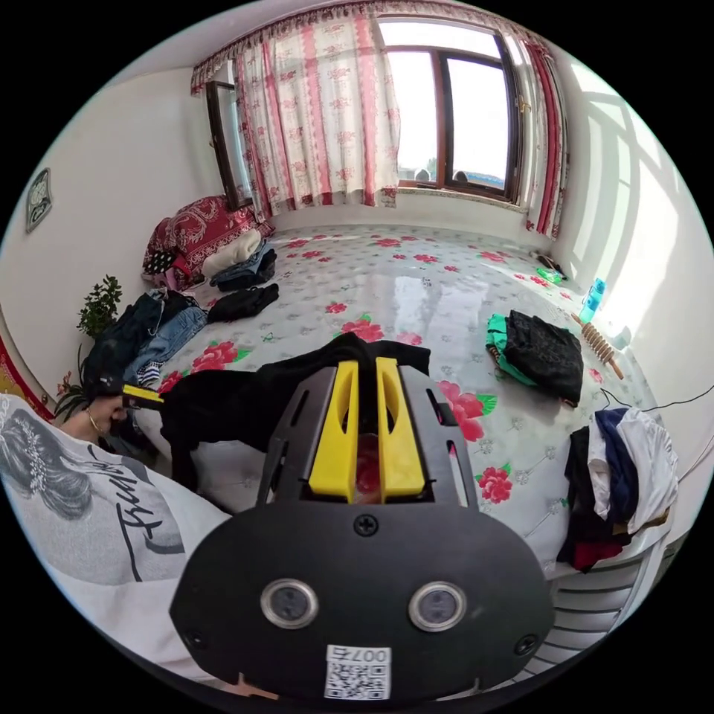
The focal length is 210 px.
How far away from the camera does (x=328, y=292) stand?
2.886 ft

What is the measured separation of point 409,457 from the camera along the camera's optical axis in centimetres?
6.6

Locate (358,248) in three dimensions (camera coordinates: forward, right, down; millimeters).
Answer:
(1266, 0, -768)

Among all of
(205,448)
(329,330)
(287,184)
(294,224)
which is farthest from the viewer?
(294,224)

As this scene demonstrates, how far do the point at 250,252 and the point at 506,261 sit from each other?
1625 mm

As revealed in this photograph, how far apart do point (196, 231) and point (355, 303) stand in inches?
60.55

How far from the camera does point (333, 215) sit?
158.3 centimetres

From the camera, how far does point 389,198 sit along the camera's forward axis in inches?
52.88

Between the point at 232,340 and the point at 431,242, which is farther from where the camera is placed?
the point at 431,242

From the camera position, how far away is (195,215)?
1.101 metres

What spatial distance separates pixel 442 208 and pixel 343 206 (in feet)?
2.716

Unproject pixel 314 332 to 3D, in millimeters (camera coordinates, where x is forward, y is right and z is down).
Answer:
(697, -150, -111)

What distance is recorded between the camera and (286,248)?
1459 millimetres

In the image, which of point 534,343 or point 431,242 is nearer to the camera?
point 534,343

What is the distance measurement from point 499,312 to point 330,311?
68.5cm

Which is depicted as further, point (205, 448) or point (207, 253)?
point (207, 253)

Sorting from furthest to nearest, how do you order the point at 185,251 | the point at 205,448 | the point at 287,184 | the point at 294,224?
1. the point at 294,224
2. the point at 287,184
3. the point at 185,251
4. the point at 205,448

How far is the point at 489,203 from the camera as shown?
1.139 metres

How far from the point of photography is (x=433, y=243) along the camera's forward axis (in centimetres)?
131.0

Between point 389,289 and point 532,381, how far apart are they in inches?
25.68

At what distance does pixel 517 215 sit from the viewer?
3.641 feet

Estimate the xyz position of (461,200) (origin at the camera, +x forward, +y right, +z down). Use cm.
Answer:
(120.7, 80.3, -127.2)

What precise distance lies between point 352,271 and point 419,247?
58.4cm
